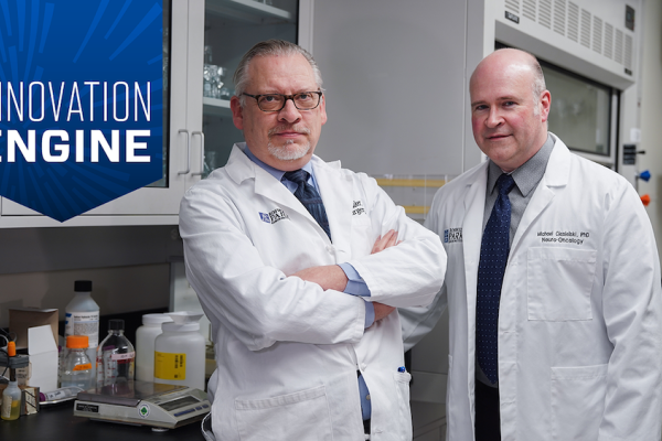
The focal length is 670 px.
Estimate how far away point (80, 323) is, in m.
1.97
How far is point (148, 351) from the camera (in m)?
1.97
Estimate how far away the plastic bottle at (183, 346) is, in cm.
187.2
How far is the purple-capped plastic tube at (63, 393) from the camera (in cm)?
178.5
